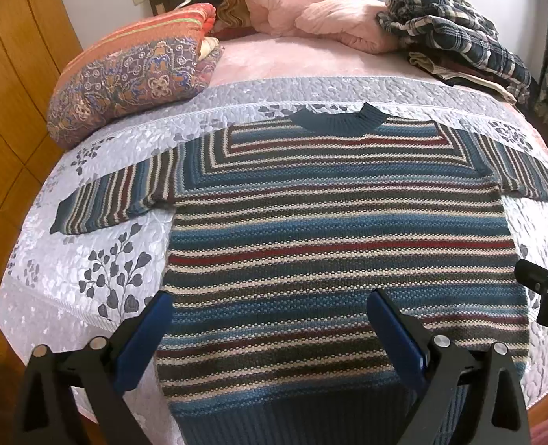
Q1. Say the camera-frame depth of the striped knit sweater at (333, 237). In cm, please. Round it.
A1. Around 29 centimeters.

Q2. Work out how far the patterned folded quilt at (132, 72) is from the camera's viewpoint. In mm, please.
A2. Around 458 millimeters.

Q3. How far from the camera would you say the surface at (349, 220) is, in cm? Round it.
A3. Around 30 centimeters.

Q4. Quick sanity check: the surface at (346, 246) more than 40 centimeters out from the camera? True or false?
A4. False.

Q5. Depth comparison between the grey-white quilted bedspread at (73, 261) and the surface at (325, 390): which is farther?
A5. The grey-white quilted bedspread at (73, 261).

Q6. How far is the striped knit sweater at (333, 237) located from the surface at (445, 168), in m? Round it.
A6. Around 0.24 meters.

